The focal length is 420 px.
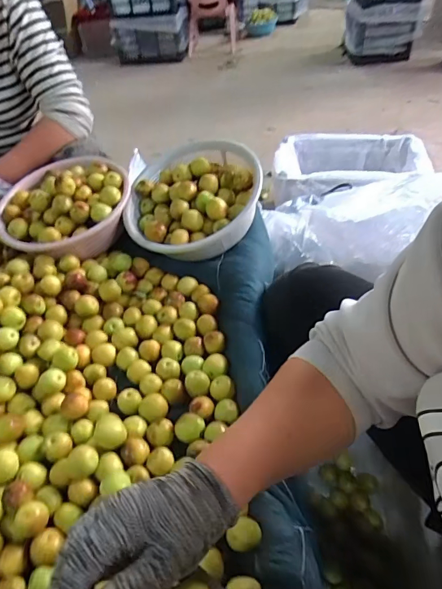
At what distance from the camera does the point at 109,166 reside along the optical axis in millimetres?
794

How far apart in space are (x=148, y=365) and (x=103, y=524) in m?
0.32

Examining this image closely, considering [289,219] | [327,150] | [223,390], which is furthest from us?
[327,150]

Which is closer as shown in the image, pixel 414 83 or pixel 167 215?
pixel 167 215

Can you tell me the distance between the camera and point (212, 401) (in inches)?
21.44

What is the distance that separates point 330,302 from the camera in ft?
2.00

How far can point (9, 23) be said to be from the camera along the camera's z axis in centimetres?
90.2

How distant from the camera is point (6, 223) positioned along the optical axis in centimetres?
74.7

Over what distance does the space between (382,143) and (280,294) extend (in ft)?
3.17

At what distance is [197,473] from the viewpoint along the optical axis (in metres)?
0.31

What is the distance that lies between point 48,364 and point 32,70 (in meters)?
0.70

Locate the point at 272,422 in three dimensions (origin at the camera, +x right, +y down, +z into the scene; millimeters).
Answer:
(42, 106, 344)

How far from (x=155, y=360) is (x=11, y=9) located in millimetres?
844

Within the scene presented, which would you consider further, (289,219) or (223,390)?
(289,219)

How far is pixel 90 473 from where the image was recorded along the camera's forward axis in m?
0.46

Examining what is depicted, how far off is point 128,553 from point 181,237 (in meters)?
0.48

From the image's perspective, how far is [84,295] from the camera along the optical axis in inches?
25.66

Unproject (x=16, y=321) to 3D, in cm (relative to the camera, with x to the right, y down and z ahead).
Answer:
(-30.4, 4.1, 60.3)

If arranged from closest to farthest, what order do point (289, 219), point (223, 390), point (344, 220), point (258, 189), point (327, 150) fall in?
point (223, 390) < point (258, 189) < point (344, 220) < point (289, 219) < point (327, 150)

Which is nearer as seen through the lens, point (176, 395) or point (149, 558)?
point (149, 558)

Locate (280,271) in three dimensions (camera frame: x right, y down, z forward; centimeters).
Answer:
(13.3, -5.1, 93.8)

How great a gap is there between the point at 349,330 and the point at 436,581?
1.279 ft

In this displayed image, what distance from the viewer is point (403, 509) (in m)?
0.64
